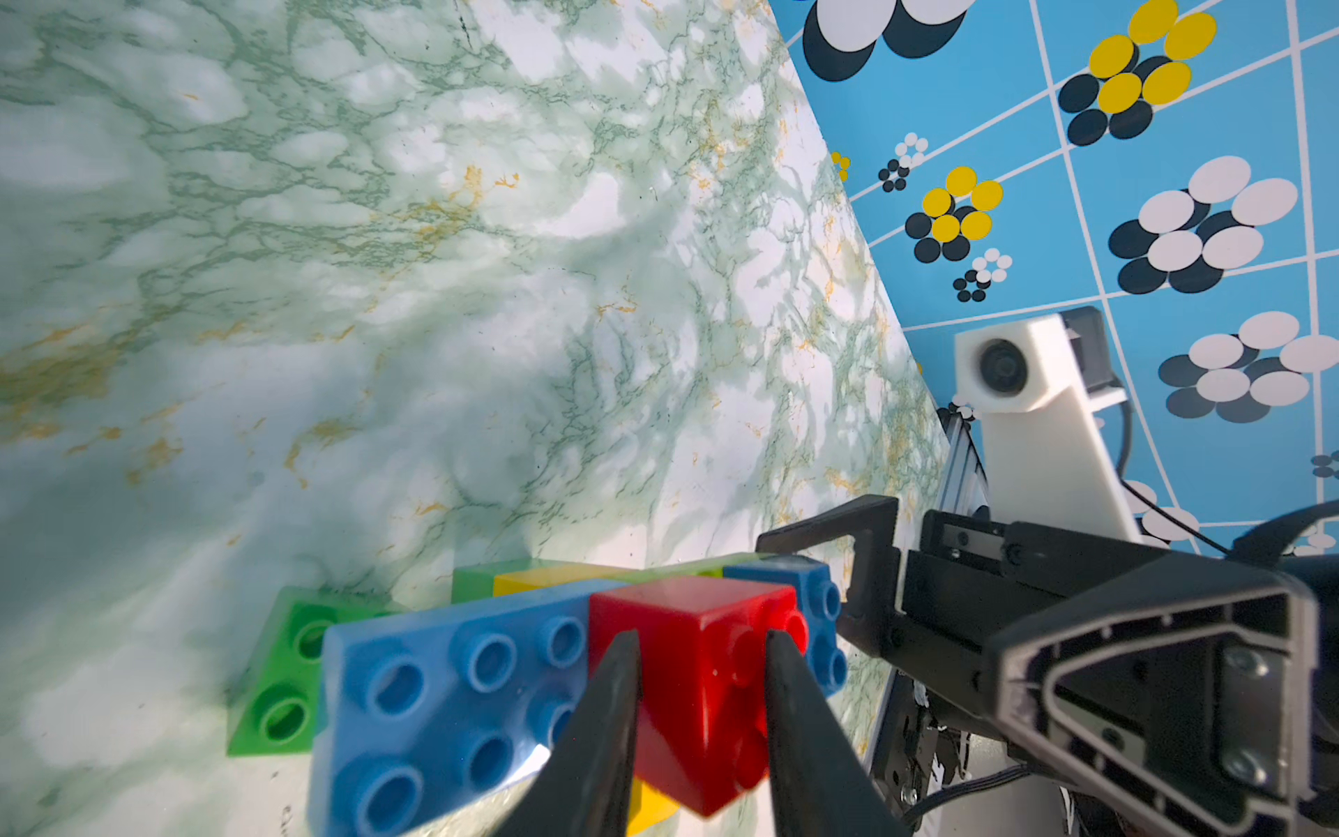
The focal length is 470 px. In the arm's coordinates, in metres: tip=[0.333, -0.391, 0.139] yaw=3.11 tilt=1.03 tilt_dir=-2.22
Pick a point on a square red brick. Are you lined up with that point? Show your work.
Square red brick: at (696, 653)
Where the gripper would land if it went straight down: (690, 658)
Offset right in the image ~ -0.007 m
Offset up in the image ~ 0.003 m
Image right, in the arm's axes = (cos(yaw), sin(yaw)) = (cos(3.11), sin(3.11)) = (-1.000, 0.032)
Image up, in the arm's axes = (-sin(yaw), cos(yaw)) = (-0.032, -1.000)
Move = offset right * image right + offset up * image up = -0.007 * (-1.000, 0.032) + 0.003 * (-0.032, -1.000) = (0.007, -0.003) m
Goal = tip + move = (0.333, -0.391) + (0.007, -0.003) = (0.340, -0.394) m
Length of the move = sqrt(0.007**2 + (-0.003)**2) = 0.008 m
Lined up (within 0.02 m)? 0.008 < 0.02, so yes
